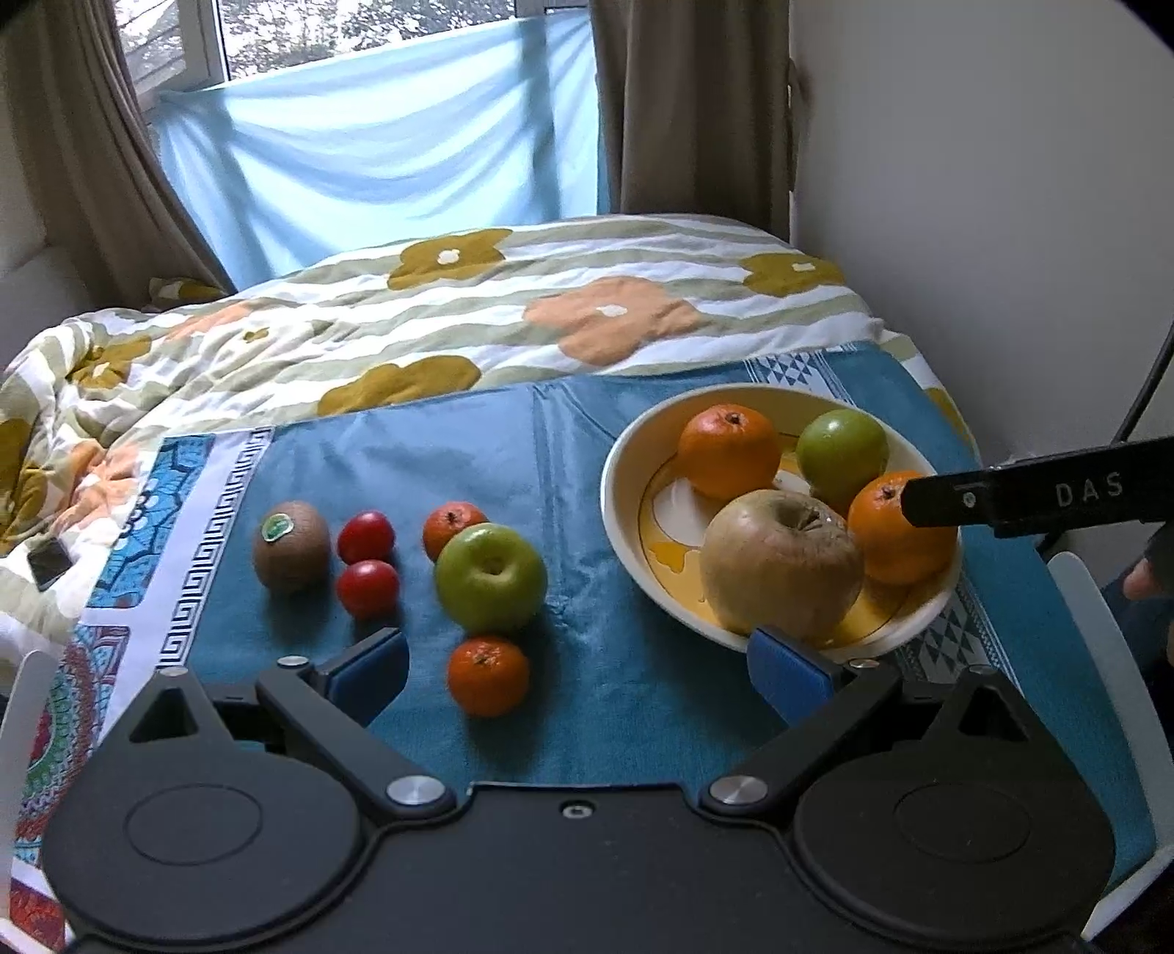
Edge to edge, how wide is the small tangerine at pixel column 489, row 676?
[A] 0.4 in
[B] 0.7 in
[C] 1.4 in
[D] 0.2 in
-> [C]
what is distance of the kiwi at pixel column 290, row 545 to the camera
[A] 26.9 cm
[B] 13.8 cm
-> [A]
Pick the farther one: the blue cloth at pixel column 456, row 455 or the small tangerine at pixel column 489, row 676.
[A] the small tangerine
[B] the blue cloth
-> [B]
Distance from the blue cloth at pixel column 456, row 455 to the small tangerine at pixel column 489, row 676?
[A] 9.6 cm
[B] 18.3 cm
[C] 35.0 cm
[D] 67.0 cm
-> [B]
